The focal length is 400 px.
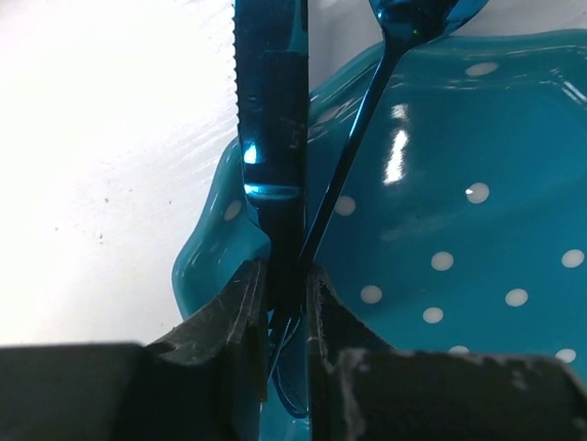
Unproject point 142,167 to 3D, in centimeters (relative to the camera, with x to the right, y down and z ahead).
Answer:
(-5.7, -2.0, 15.1)

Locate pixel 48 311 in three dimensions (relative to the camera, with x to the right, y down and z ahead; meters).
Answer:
(-0.113, 0.042, 0.184)

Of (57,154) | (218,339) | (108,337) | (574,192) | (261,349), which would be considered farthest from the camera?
(108,337)

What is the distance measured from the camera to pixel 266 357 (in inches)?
4.47

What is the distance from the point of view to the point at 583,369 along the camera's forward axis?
16.0 cm

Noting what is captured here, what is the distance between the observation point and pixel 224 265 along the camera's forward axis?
14.5 cm

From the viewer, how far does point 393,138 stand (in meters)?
0.13

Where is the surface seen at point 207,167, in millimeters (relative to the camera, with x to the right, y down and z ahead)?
(-32, -19, 149)

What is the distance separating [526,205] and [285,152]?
0.09 metres

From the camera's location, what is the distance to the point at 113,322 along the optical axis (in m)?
0.18

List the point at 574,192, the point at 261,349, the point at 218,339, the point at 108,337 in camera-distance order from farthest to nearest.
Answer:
the point at 108,337, the point at 574,192, the point at 261,349, the point at 218,339

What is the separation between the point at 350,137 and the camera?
12.2 cm

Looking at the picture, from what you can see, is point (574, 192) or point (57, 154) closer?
point (574, 192)

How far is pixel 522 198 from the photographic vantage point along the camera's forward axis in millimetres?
134

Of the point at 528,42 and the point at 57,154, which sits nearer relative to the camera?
the point at 528,42

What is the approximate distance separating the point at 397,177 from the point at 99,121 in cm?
10.8

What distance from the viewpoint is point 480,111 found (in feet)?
0.40

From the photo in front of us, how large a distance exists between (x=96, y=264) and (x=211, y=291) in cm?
5.9

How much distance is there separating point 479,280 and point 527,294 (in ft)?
0.06

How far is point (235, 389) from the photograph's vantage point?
65mm

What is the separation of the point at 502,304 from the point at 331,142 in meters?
0.09

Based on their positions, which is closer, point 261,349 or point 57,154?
point 261,349

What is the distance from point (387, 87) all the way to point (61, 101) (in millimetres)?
114
